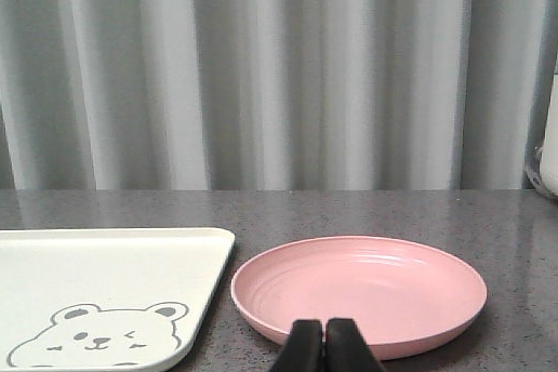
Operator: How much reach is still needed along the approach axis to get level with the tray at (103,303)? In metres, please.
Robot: 0.291 meters.
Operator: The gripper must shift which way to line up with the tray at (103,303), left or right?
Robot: Left.
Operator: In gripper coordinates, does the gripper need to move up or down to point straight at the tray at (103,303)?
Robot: Down.
